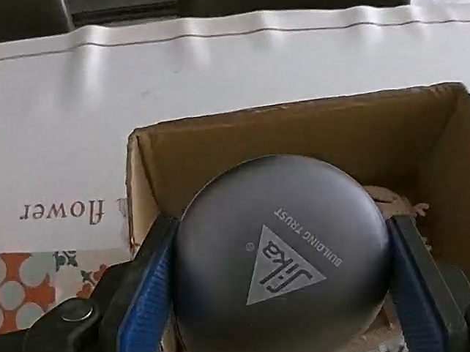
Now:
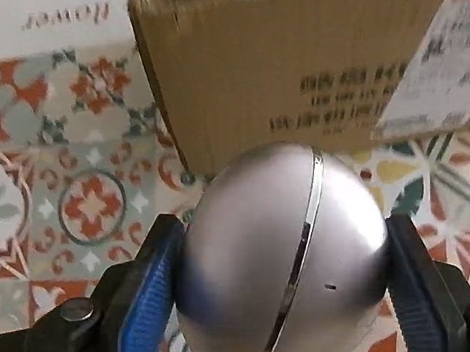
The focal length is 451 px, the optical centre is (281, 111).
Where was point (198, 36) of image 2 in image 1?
out of view
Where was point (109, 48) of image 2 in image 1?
[106, 254]
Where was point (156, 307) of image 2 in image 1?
on the gripper
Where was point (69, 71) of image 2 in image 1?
[72, 275]
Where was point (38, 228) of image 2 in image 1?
out of view
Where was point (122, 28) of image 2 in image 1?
[116, 234]
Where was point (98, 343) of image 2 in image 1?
on the gripper
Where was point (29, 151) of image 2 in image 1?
out of view
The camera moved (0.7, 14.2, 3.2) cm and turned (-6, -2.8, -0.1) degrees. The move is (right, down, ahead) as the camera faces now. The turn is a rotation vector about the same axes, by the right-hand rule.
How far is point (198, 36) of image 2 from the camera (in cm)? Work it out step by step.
In image 1: out of view, so can't triangulate
Depth ≈ 17.9 cm
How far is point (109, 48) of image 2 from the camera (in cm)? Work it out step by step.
In image 1: (106, 254)
Lens distortion: too large to triangulate
Depth ≈ 35.7 cm
